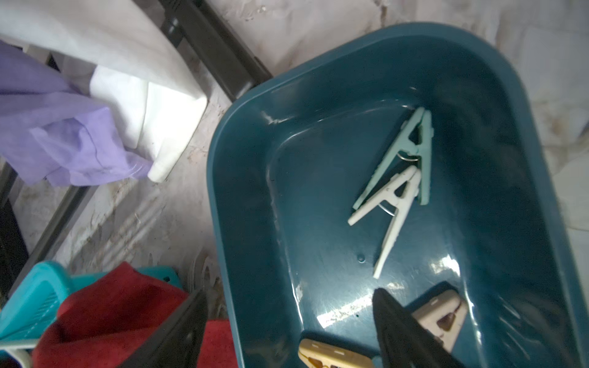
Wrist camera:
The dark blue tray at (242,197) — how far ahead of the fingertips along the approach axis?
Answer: 8 cm.
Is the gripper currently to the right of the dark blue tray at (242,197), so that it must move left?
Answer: Yes.
